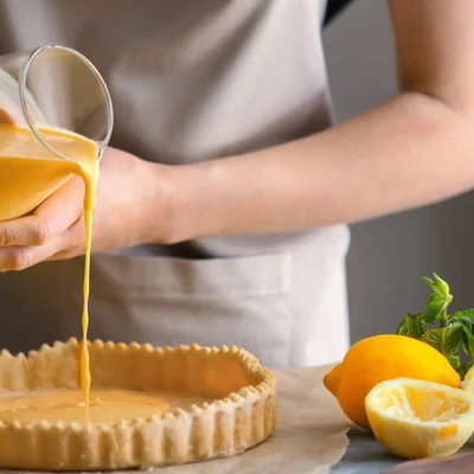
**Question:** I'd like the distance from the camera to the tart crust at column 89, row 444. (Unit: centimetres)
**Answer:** approx. 99.5 cm

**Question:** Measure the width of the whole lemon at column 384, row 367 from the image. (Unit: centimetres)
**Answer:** approx. 6.3 cm

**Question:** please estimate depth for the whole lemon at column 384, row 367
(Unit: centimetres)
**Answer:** approx. 105.9 cm

